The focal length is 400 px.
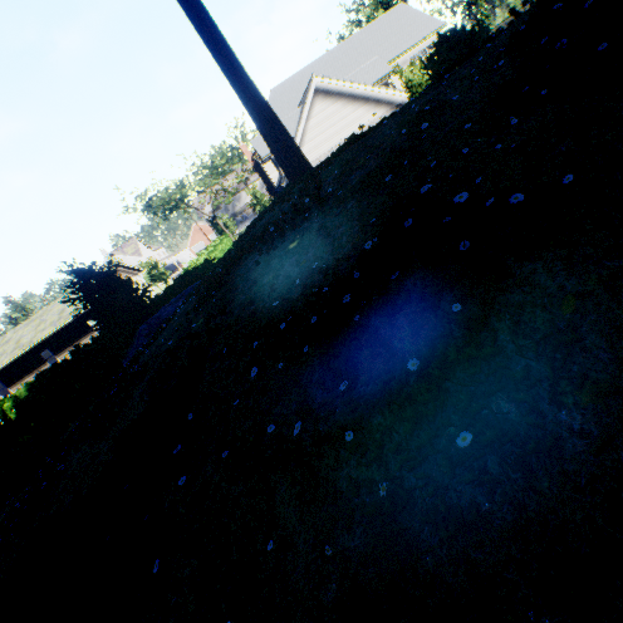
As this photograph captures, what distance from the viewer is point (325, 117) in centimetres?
2612

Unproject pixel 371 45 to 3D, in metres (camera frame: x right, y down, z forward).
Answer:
(5.64, -24.97, 36.66)

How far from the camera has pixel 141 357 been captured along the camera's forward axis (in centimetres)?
938

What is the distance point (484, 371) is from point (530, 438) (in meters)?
0.40

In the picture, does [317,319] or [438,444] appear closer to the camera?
[438,444]

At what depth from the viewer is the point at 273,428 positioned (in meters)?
2.84

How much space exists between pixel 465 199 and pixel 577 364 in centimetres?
154

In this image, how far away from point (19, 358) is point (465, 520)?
1739 inches

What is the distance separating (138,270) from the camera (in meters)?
46.2

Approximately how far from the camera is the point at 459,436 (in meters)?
1.77

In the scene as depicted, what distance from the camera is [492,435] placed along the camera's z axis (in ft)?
5.52

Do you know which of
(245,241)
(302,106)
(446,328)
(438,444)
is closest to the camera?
(438,444)

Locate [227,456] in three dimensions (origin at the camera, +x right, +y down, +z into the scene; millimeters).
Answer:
(-621, 1089, 3109)

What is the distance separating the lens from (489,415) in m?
1.80

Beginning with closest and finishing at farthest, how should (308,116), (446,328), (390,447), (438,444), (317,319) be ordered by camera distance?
(438,444) → (390,447) → (446,328) → (317,319) → (308,116)

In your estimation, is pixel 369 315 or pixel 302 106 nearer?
pixel 369 315

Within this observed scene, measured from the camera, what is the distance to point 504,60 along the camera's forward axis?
4.00m

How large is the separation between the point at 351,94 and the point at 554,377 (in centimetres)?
2839

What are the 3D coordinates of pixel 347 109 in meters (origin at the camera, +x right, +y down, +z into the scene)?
(2.41, -13.40, 26.17)

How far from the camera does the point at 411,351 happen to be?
7.44 feet

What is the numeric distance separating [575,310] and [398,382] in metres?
0.96

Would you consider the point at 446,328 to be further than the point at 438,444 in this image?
Yes

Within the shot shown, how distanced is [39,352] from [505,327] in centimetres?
4323
